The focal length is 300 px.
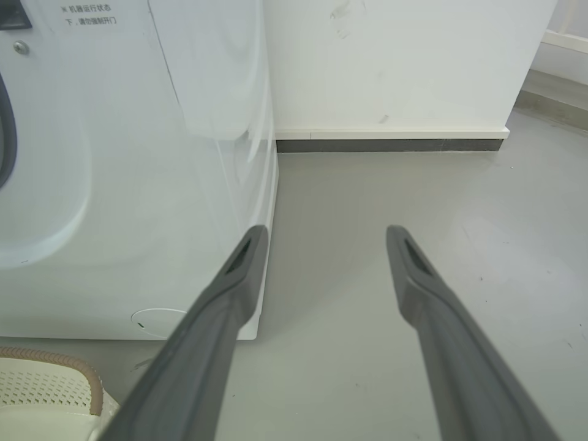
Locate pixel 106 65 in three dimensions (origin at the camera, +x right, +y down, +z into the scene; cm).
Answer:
(-11.9, -9.8, 19.9)

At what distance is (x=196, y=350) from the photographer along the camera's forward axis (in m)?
0.069

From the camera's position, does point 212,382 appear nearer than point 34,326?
Yes

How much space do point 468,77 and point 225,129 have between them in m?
0.698

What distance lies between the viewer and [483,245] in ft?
2.066

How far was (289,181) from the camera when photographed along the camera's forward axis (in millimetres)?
832

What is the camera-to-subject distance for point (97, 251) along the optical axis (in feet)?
1.111

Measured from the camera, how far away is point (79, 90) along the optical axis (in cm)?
21.3

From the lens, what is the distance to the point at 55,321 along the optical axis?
0.470 m

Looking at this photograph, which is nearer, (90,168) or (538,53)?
(90,168)

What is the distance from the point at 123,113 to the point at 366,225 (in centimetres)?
56.2

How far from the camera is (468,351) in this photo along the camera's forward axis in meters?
0.065

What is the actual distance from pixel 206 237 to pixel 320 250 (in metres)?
0.372

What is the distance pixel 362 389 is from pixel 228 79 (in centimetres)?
46.9

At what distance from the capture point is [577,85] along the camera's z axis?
1056 mm

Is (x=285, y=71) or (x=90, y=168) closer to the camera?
(x=90, y=168)

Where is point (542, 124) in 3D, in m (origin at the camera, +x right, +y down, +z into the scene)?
(0.872, -0.341, 0.970)

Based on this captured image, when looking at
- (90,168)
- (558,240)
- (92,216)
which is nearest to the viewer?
(90,168)

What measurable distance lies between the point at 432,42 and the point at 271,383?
0.793 meters

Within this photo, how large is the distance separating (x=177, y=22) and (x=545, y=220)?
2.718 ft

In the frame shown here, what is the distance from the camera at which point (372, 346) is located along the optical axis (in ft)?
1.644

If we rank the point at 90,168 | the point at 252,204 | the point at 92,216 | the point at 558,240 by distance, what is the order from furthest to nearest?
1. the point at 558,240
2. the point at 252,204
3. the point at 92,216
4. the point at 90,168

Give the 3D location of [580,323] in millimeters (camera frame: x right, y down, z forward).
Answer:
(517, 187, 489)
